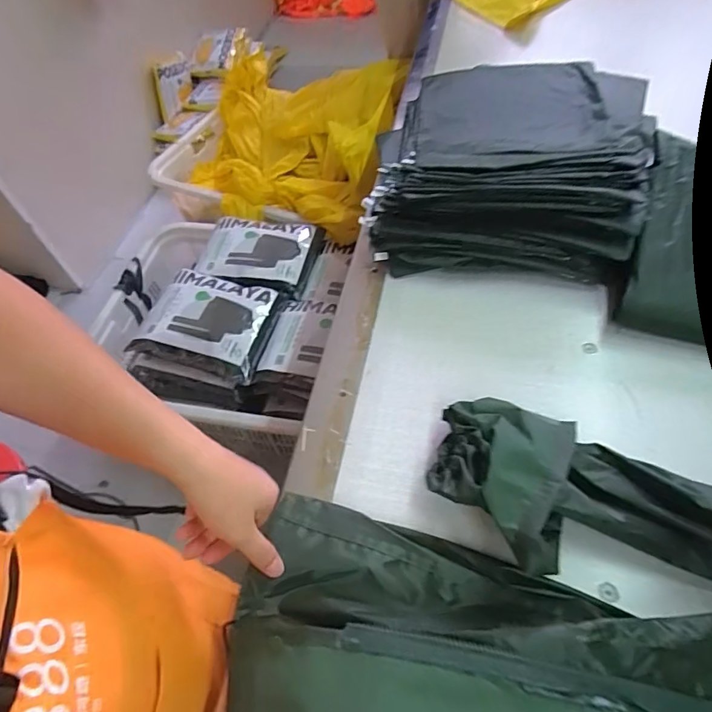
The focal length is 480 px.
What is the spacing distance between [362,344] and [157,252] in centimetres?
102.4

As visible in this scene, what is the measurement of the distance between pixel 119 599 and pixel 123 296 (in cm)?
102.2

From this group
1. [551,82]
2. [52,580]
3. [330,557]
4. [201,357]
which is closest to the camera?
[52,580]

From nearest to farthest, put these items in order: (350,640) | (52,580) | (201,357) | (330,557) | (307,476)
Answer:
(52,580), (350,640), (330,557), (307,476), (201,357)

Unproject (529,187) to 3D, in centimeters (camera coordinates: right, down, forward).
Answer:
(20.2, -19.5, 55.5)

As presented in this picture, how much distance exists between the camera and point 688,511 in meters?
0.369

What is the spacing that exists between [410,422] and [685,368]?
282mm

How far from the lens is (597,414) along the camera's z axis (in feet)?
1.541

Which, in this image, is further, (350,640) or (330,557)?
(330,557)

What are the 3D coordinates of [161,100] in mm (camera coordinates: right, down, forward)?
(-860, -1130, 2110)

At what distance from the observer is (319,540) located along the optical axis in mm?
401

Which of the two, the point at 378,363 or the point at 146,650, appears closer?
the point at 146,650

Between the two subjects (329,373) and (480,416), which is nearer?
(480,416)

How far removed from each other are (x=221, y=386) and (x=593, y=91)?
0.857m

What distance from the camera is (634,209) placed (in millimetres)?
526

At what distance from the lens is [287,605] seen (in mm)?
388

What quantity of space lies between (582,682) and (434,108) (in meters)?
0.751

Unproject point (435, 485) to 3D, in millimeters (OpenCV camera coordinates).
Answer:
(67, 111, 406)

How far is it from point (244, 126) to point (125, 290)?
2.568 ft

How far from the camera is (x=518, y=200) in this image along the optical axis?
555 mm

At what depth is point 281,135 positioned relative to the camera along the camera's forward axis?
1.523 meters

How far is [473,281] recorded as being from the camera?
0.575 m

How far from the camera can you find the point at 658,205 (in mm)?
538
